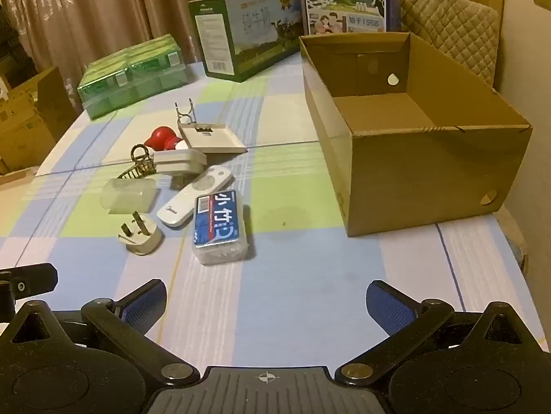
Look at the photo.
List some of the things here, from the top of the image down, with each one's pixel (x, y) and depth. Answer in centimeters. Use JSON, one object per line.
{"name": "green tissue pack", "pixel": [126, 77], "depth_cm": 61.3}
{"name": "brown cardboard box", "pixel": [409, 136], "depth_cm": 23.5}
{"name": "red ball", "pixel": [159, 137], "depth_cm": 46.6}
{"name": "white tray", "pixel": [205, 138], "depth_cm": 46.7}
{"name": "red ball", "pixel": [170, 144], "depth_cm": 46.0}
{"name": "clear plastic container", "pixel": [123, 195], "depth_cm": 38.7}
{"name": "white remote control", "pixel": [178, 209], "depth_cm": 37.4}
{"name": "white plug adapter", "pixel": [141, 235], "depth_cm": 34.4}
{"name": "clear plastic container", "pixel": [219, 236], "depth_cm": 31.2}

